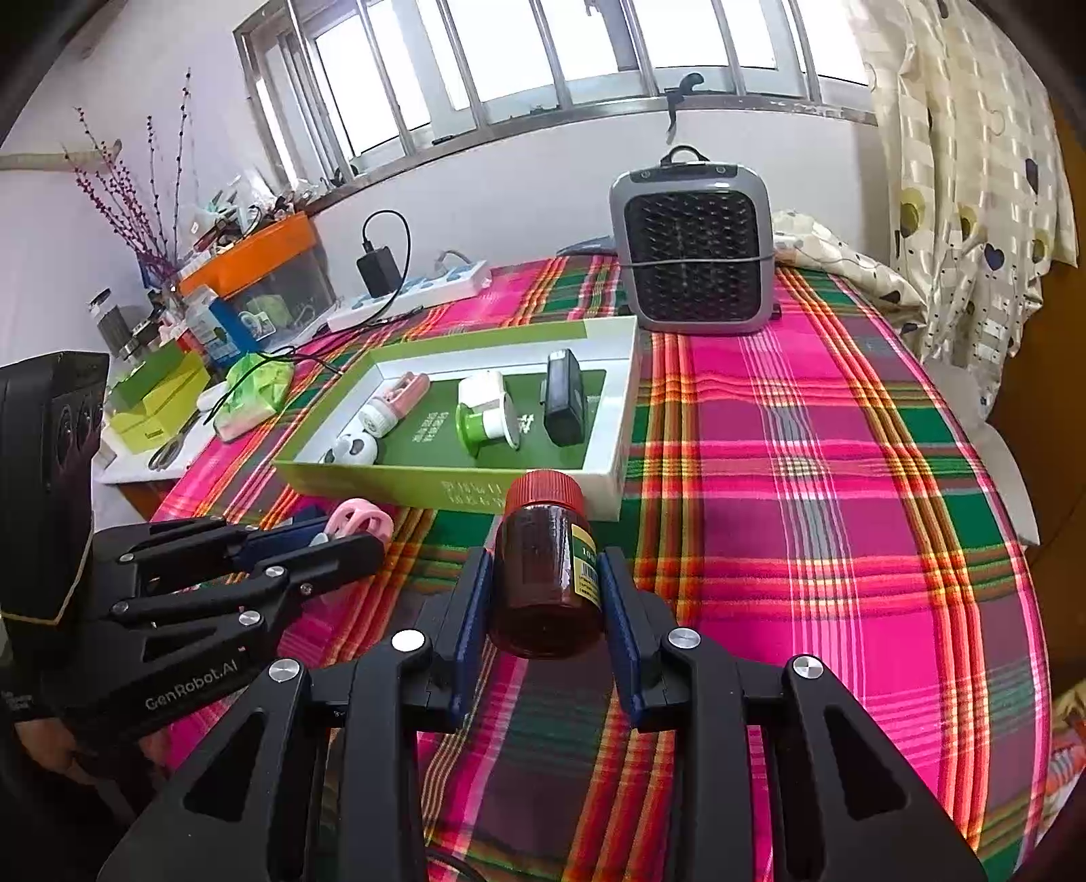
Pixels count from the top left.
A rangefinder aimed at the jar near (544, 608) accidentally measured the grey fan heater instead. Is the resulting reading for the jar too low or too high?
Too high
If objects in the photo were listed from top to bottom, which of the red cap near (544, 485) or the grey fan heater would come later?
The red cap
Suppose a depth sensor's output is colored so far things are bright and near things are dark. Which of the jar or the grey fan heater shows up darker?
The jar
